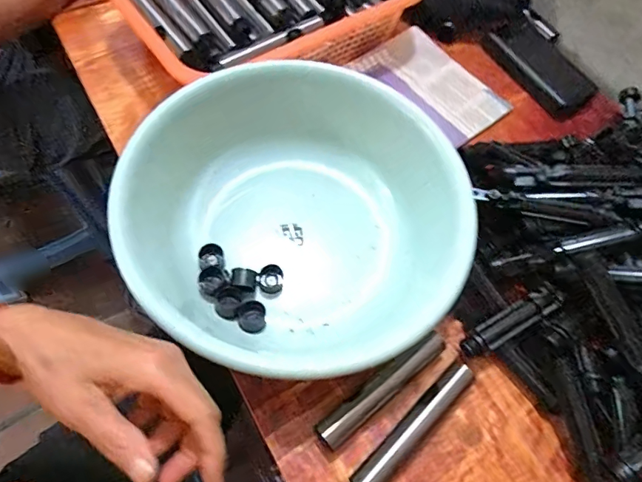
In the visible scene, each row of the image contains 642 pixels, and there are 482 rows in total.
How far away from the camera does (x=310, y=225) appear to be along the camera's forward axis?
48.0 centimetres

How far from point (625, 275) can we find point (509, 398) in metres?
0.150

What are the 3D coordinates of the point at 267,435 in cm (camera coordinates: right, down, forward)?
(-4.6, 16.6, 38.3)

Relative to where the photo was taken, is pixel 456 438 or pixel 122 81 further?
pixel 122 81

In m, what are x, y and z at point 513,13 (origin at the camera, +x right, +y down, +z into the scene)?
(0.262, -0.309, 0.611)

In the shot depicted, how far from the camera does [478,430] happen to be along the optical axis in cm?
40.0

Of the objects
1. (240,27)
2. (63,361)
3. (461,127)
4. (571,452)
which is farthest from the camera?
(461,127)

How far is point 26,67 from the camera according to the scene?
647 millimetres

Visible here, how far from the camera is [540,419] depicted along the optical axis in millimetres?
408

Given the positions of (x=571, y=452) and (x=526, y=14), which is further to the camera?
(x=526, y=14)

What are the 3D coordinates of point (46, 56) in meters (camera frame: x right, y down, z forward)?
(-0.389, -0.262, 0.637)

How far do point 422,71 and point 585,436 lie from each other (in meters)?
0.449

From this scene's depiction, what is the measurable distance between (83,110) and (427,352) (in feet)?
2.154

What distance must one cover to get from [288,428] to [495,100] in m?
0.478

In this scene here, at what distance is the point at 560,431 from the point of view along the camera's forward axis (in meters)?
0.395

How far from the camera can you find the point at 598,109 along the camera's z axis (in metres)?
0.585

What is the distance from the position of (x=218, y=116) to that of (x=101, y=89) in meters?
0.205

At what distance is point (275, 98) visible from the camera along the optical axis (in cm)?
44.6

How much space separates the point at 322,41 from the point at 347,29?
37 mm

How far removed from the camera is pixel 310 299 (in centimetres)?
44.3

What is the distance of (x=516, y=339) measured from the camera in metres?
0.409

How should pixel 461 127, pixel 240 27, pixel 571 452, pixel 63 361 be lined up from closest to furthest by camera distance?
pixel 63 361 → pixel 571 452 → pixel 240 27 → pixel 461 127

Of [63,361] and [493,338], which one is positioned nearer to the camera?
[63,361]
